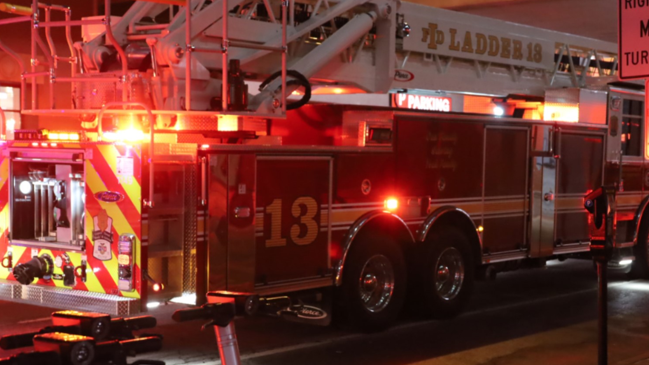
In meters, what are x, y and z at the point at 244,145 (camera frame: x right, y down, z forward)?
(-0.67, -0.31, 7.58)

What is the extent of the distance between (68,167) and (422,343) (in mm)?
3699

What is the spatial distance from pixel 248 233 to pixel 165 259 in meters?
0.72

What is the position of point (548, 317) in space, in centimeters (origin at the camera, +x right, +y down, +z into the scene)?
(258, 155, 1035)

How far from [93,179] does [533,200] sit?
5645mm

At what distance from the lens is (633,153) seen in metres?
12.8

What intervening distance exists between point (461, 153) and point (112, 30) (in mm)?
3894

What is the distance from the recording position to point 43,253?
7734 mm

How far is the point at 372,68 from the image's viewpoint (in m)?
10.1

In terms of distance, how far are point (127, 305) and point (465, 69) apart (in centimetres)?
584

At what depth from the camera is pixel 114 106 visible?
8.06m

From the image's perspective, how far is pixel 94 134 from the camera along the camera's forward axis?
904 cm

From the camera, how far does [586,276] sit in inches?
548

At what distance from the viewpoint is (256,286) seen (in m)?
7.78

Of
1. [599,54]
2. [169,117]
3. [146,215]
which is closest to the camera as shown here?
[146,215]

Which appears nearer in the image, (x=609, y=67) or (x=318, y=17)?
(x=318, y=17)

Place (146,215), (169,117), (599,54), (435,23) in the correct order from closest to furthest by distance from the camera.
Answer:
(146,215)
(169,117)
(435,23)
(599,54)

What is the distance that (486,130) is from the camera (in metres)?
10.2

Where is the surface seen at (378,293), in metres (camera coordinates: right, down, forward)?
(0.54, 1.12, 9.12)

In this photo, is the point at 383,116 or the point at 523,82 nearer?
the point at 383,116

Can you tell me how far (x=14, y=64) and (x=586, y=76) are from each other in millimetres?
9916

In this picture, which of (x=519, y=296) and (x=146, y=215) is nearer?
(x=146, y=215)

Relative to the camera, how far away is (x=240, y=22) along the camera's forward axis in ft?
27.9
